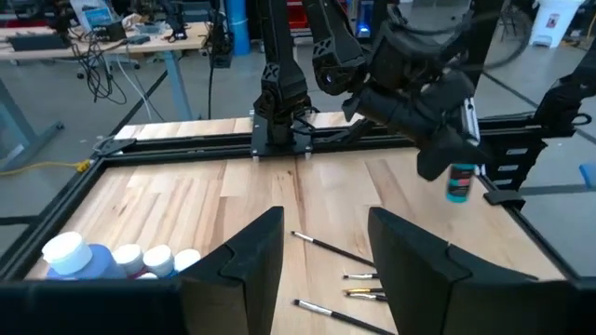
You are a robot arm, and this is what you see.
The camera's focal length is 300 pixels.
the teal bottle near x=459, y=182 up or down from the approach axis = Down
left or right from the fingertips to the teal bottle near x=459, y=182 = Right
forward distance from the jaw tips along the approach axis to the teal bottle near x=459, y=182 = 0.320m
